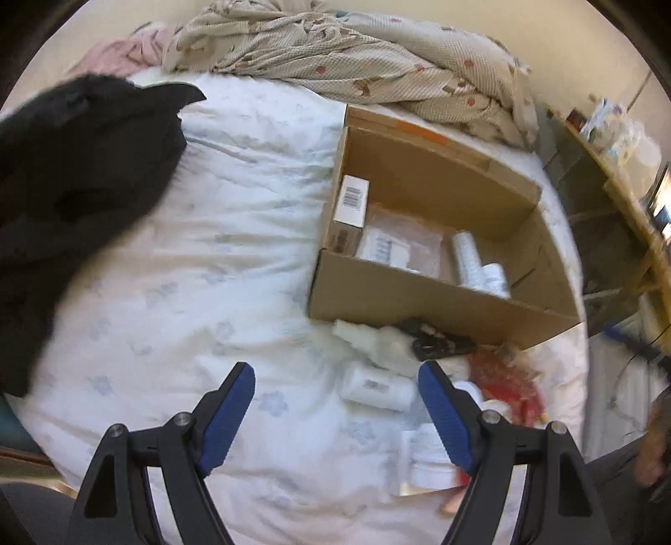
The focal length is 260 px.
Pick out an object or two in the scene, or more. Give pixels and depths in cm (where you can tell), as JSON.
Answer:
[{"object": "open cardboard box", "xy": [420, 294], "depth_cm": 18.0}, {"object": "clear bag", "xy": [403, 247]}, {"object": "wooden shelf", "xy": [621, 180]}, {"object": "LED corn bulb", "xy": [468, 258], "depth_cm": 26.7}, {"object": "rumpled quilt", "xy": [357, 55]}, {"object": "barcoded white carton", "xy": [352, 206], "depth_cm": 23.3}]

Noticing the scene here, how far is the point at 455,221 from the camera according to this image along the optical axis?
31.3 centimetres

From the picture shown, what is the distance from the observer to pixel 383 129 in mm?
358

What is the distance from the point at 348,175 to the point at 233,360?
21.4 cm

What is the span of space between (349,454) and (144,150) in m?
0.37

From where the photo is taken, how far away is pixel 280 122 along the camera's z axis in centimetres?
35.7

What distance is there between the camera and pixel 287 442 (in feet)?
0.59

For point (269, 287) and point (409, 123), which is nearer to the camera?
point (269, 287)

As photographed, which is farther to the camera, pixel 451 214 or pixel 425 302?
pixel 451 214

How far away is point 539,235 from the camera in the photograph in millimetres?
251

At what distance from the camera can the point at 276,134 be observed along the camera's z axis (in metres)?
0.34

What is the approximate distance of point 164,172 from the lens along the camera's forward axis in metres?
0.24

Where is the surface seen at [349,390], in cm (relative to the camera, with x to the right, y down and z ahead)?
(1.0, 7.4, 20.0)

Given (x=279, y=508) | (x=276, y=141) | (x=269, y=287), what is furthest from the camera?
(x=276, y=141)

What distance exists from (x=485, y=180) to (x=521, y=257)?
0.12 metres

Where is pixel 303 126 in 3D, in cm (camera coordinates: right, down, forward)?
(-5.4, -28.4, 36.0)

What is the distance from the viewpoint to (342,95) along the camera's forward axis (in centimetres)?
43.2

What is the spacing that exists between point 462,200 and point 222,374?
32.7 cm
